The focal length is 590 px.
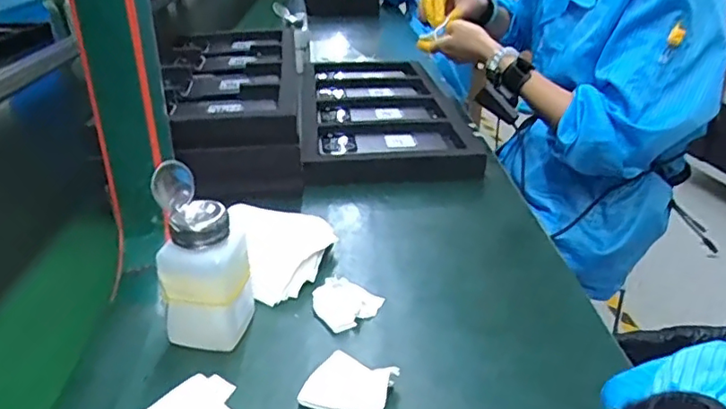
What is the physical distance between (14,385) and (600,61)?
0.721 meters

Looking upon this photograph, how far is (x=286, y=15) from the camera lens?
1069mm

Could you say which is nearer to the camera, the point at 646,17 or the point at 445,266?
the point at 445,266

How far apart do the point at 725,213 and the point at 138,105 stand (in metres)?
1.763

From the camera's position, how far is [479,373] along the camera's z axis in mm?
413

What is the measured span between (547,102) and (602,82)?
0.096 m

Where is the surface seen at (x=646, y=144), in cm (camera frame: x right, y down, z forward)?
(36.1, -7.6, 74.8)

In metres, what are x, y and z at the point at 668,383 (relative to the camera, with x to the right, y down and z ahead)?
(0.147, 0.086, 0.282)

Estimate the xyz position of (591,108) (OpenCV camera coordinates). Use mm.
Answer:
(298, -126, 767)

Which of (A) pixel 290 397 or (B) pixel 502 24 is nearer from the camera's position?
(A) pixel 290 397

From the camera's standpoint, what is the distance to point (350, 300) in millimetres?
467

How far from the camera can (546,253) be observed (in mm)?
541

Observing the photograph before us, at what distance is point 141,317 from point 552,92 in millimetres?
625

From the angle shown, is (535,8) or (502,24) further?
(502,24)

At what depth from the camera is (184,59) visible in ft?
2.767

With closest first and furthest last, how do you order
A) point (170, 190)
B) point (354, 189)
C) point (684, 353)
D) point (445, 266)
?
point (684, 353)
point (170, 190)
point (445, 266)
point (354, 189)

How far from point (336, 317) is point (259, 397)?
3.56 inches

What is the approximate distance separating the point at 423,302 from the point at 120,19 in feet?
1.028

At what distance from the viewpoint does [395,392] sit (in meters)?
0.395

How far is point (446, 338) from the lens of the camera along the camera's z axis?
1.458 ft

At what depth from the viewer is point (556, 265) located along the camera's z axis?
1.730 ft

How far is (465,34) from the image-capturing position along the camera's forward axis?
0.848m

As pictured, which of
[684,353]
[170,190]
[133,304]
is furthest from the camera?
[133,304]
